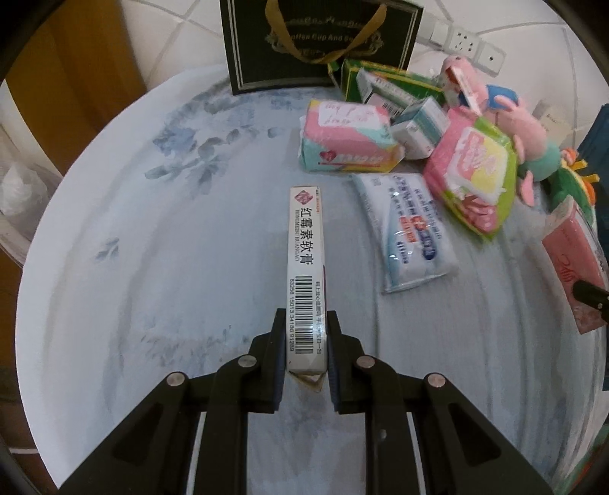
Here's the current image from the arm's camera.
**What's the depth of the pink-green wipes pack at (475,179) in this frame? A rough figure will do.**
0.18 meters

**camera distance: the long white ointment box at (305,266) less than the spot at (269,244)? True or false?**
true

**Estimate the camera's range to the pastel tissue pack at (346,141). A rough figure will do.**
0.18 meters

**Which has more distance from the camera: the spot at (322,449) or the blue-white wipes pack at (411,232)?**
the blue-white wipes pack at (411,232)

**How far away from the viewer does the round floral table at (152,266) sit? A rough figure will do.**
0.17 meters

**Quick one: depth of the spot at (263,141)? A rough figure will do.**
0.23 meters

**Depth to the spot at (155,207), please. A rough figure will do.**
0.19 meters

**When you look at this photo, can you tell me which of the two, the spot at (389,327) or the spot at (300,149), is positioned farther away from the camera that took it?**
the spot at (300,149)

